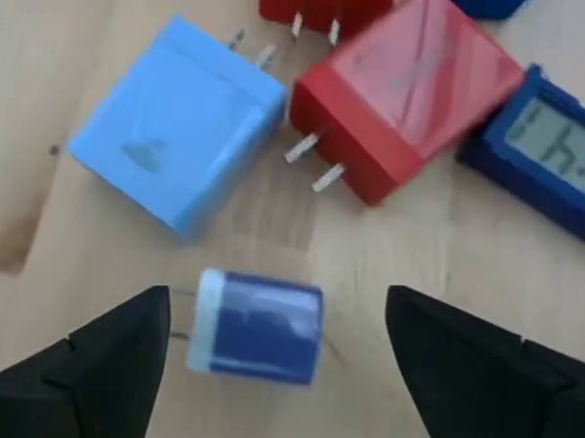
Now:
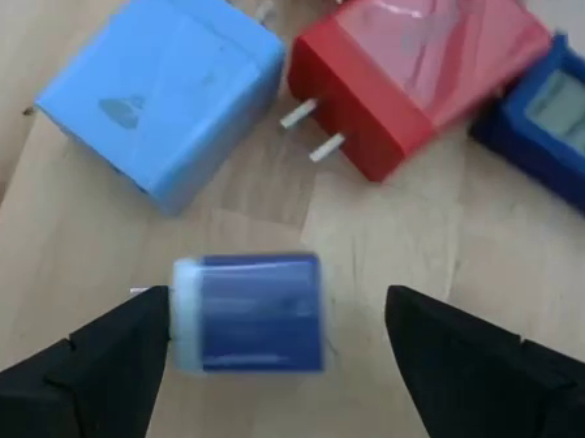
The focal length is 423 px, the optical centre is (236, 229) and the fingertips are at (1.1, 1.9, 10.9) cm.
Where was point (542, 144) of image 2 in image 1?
[521, 165]
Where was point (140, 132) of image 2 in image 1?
[160, 174]
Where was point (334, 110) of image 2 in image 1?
[332, 144]
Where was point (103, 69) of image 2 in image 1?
[125, 117]
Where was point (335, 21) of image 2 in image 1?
[330, 66]
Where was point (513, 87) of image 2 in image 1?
[494, 116]
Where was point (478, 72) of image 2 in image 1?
[465, 105]
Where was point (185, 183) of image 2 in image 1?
[201, 215]
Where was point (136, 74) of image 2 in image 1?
[155, 122]
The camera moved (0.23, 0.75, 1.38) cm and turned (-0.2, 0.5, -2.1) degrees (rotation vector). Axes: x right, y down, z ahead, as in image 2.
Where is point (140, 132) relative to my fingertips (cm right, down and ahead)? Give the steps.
Match in image 1: (160, 174)
Lens distortion: small
Without the rotation = (160, 174) rotated by (0.2, -0.5, 2.1) degrees = (158, 170)
Disparity in y = 170 - 132 = 38 px
Pixels from centre = 170 - 229 = -59 px
Depth = (focal length × move down - pixels from centre × move ahead) / disparity = (423 × 0.75 - (-59) × 1.38) / 38 = (317.25 - (-81.42)) / 38 = 398.67 / 38 = 10.5 cm
Right of the camera = (x - centre x) × depth / focal length = (140 - 236) × 10.5 / 423 = -2.4 cm
Down from the camera = (y - centre y) × depth / focal length = (132 - 229) × 10.5 / 423 = -2.4 cm
Offset = (right, down, depth) - fingertips = (-2.4, -2.4, 10.5) - (1.1, 1.9, 10.9) = (-3.5, -4.3, -0.4) cm
Between the fingers? no
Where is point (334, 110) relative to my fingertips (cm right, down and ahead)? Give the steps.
Match in image 1: (332, 144)
Lens distortion: small
Without the rotation = (332, 144) rotated by (0.2, -0.5, 2.1) degrees = (331, 146)
Disparity in y = 146 - 110 = 36 px
Pixels from centre = 146 - 229 = -83 px
Depth = (focal length × move down - pixels from centre × move ahead) / disparity = (423 × 0.75 - (-83) × 1.38) / 36 = (317.25 - (-114.54)) / 36 = 431.79 / 36 = 12.0 cm
Right of the camera = (x - centre x) × depth / focal length = (334 - 236) × 12.0 / 423 = 2.8 cm
Down from the camera = (y - centre y) × depth / focal length = (110 - 229) × 12.0 / 423 = -3.4 cm
Offset = (right, down, depth) - fingertips = (2.8, -3.4, 12.0) - (1.1, 1.9, 10.9) = (1.7, -5.3, 1.1) cm
Between the fingers? no
